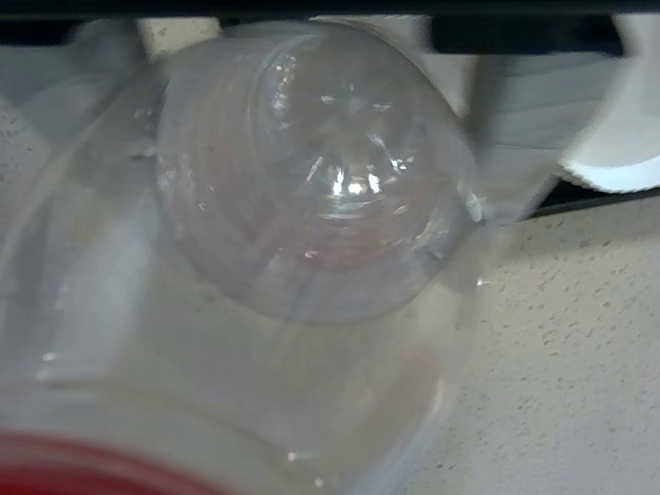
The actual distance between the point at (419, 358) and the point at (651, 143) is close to 122 mm.
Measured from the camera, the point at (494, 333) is 211 mm away.
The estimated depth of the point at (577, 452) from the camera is 236 mm.
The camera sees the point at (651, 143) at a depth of 150 mm.
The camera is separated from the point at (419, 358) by 188 mm.
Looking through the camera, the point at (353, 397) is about 201 mm away.
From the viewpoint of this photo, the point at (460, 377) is 211 mm away.
